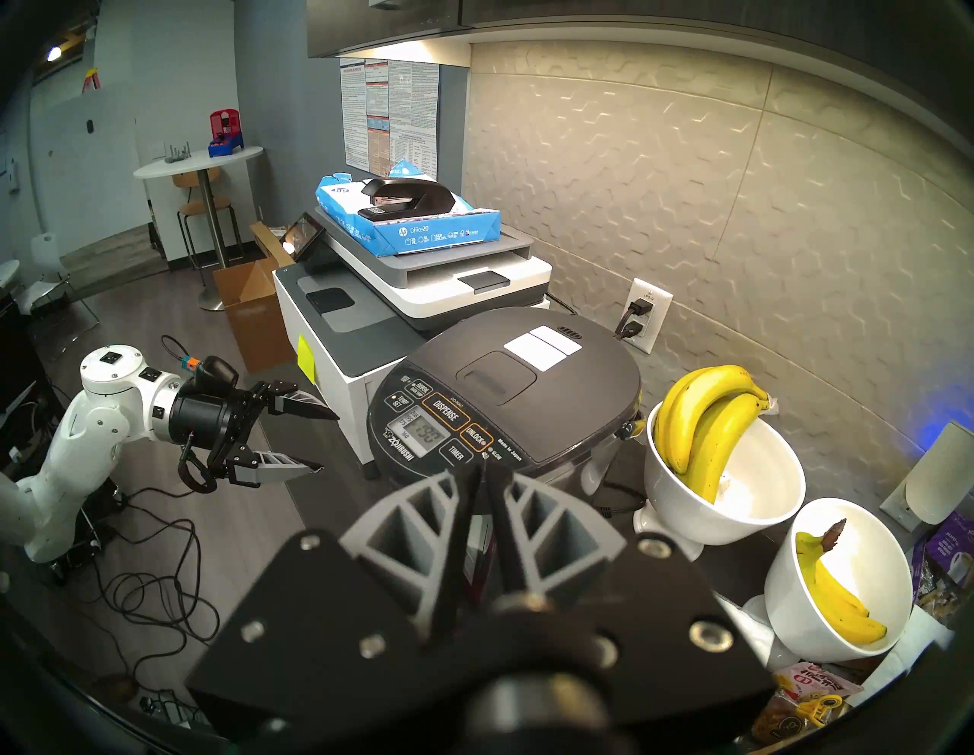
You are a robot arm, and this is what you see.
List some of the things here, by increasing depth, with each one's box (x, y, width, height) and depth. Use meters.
1. yellow banana: [686, 393, 74, 110], 0.439 m
2. yellow banana: [661, 365, 107, 109], 0.472 m
3. white bowl: [645, 404, 161, 141], 0.478 m
4. yellow banana: [653, 368, 58, 98], 0.498 m
5. black stapler: [358, 178, 97, 44], 0.575 m
6. white plug-in device: [625, 278, 48, 76], 0.604 m
7. white printer: [274, 207, 277, 269], 0.611 m
8. cardboard box: [316, 160, 185, 97], 0.622 m
9. red and blue toy: [208, 109, 36, 48], 2.143 m
10. cardboard box: [214, 258, 80, 115], 2.152 m
11. round white table: [134, 146, 129, 165], 2.747 m

